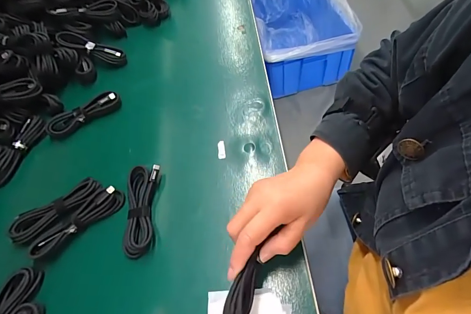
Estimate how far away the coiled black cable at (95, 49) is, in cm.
53.5
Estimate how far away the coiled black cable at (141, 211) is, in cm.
39.0
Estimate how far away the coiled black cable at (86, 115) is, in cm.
48.1
